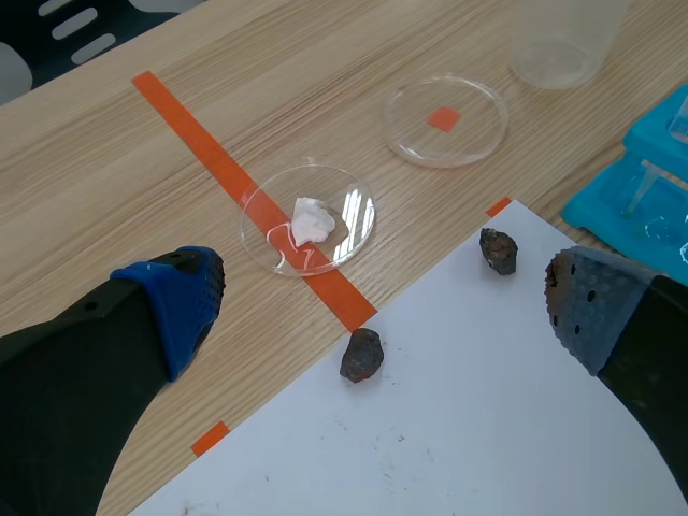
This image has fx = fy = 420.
Query: depth from camera for the spot at [226, 477]
In centimeters, please. Leave out the unit.
Result: 20.8
Query: how far away is the spot at [639, 232] from the camera in this shot
In centimeters, please. Leave out the unit.
Result: 23.5
Query: Find out if the spot at [27, 132] is farther than 85cm from the camera
Result: no
